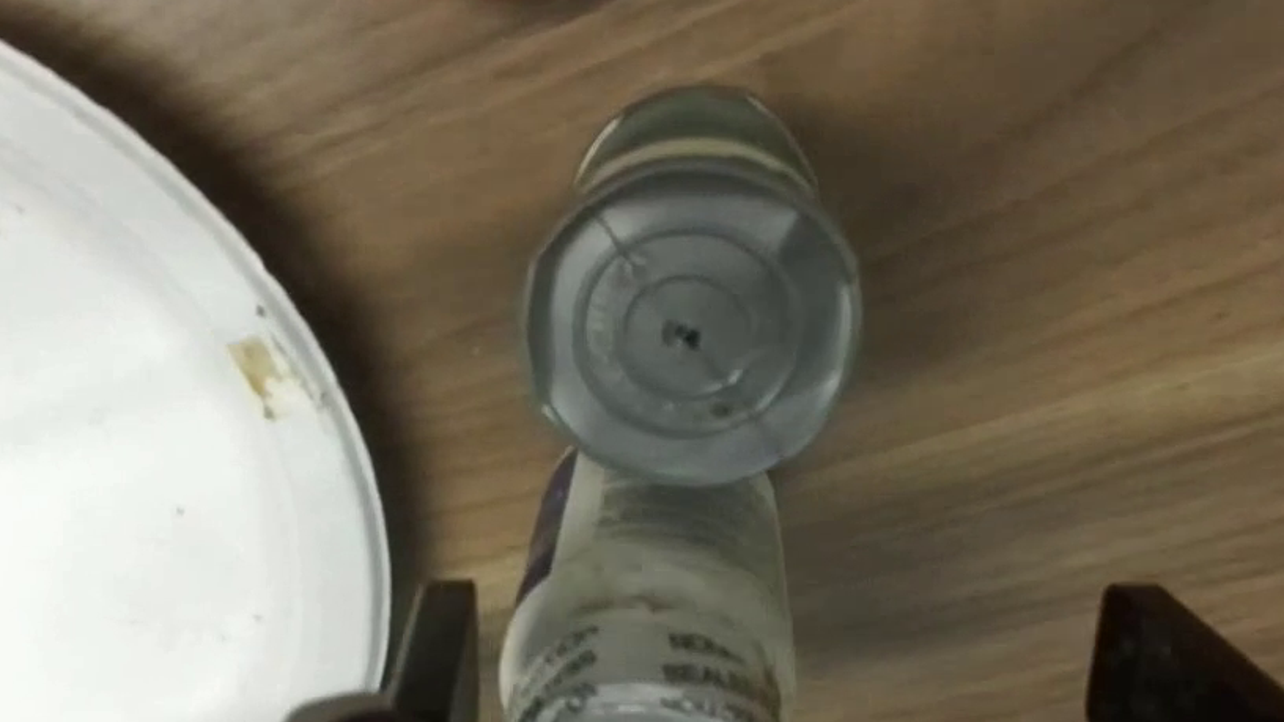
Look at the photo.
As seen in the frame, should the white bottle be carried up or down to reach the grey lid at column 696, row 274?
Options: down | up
up
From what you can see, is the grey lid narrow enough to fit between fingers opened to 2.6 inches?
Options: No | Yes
Yes
